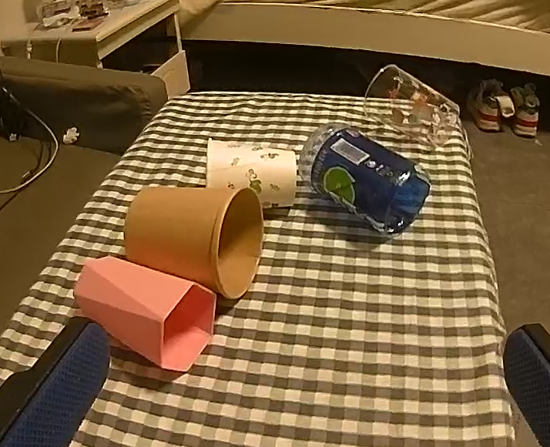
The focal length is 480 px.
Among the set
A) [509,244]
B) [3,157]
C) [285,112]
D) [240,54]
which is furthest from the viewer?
[240,54]

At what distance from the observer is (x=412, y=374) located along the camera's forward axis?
0.314m

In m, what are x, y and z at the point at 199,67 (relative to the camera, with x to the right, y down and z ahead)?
(-0.302, -0.609, 1.787)

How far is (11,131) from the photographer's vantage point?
1014 millimetres

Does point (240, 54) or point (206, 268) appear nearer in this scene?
point (206, 268)

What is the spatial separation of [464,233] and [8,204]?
804 mm

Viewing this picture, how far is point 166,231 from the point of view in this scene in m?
0.345

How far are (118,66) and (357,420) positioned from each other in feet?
4.058

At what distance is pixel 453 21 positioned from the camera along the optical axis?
1.266m

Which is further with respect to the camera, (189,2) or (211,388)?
(189,2)

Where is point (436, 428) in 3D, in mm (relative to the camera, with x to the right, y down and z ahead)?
(103, 137, 280)

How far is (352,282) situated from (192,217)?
14.0 centimetres

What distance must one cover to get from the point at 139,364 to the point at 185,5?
1.422 metres

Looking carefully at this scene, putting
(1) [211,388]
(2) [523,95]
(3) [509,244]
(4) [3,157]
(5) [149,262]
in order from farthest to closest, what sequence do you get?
1. (2) [523,95]
2. (3) [509,244]
3. (4) [3,157]
4. (5) [149,262]
5. (1) [211,388]

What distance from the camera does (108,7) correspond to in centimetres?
118.0

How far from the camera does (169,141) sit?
0.558 metres

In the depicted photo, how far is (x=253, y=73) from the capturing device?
1756 mm

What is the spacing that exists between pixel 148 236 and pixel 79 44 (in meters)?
0.954

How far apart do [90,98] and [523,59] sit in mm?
1232

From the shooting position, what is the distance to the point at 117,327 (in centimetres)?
31.9

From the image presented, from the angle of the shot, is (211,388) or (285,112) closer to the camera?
(211,388)

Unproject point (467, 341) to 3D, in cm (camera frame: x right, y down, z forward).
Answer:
(14.2, 9.0, 32.7)

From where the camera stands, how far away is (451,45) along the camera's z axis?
1.318m
